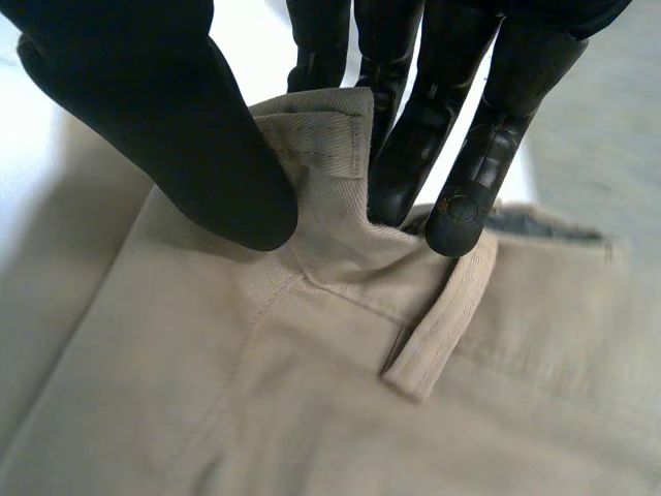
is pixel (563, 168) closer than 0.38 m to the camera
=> No.
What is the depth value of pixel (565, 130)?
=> 0.679 m.
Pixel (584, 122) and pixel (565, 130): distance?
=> 0.028 m.
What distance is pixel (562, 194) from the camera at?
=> 0.651 m.
